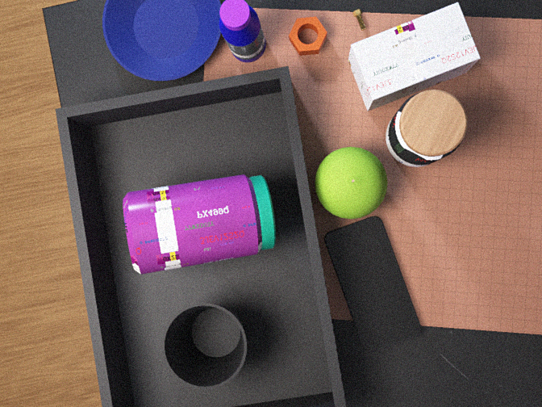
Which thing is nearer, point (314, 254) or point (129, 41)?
point (314, 254)

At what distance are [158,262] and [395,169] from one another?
296mm

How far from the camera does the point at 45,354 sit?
1.498 m

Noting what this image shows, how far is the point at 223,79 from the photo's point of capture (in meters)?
0.685

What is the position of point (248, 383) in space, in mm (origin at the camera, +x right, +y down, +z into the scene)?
(-27, 213, 749)

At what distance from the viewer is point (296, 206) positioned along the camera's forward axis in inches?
29.47

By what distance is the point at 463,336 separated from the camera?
735 mm

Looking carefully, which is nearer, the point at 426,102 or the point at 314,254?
the point at 426,102

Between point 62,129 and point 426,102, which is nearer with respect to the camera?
point 426,102

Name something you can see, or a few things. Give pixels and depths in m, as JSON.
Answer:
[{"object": "bottle", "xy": [242, 31], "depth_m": 0.656}, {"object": "jar", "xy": [427, 128], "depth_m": 0.625}, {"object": "nut", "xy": [307, 25], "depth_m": 0.742}, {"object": "phone", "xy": [373, 284], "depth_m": 0.735}]

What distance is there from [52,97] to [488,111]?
109.9 cm

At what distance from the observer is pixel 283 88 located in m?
0.680

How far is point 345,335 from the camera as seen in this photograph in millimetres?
745

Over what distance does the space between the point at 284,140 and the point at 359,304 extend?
0.691 feet

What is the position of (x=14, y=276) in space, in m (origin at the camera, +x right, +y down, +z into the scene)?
(-0.609, 0.173, 1.507)

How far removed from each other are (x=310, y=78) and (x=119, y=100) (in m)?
0.223

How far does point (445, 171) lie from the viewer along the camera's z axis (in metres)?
0.739

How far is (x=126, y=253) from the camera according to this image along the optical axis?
0.763m
